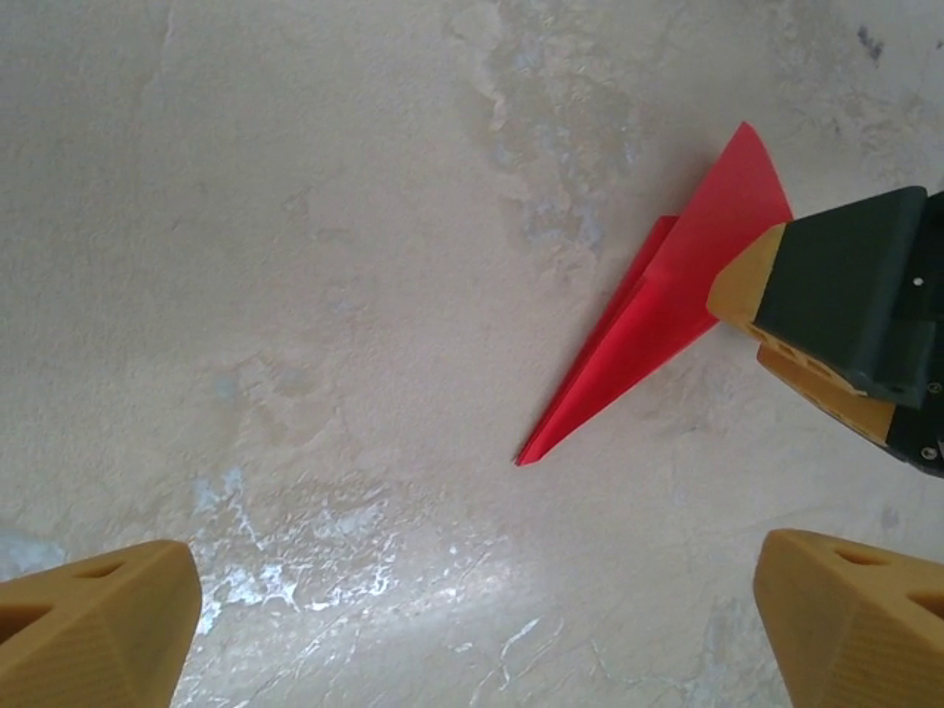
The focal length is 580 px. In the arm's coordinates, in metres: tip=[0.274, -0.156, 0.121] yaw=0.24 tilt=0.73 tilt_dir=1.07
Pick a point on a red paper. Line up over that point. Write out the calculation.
Red paper: pixel (654, 316)
Where the gripper would land: (298, 471)
Gap right in the picture: about 0.152 m
Gap up in the picture: about 0.060 m
Picture right, in the arm's axes = (cos(yaw), sin(yaw)) = (cos(0.24), sin(0.24)) = (0.971, 0.238)
Picture up, in the arm's axes = (-sin(yaw), cos(yaw)) = (-0.238, 0.971)
Move = gap right * picture right + gap up * picture up = 0.152 * (0.971, 0.238) + 0.060 * (-0.238, 0.971) = (0.133, 0.094) m
Goal = tip + move = (0.274, -0.156) + (0.133, 0.094) = (0.407, -0.062) m
Distance to move = sqrt(0.133^2 + 0.094^2) = 0.163 m
Lined up before the move (within 0.02 m)? 0.163 >= 0.02, so no
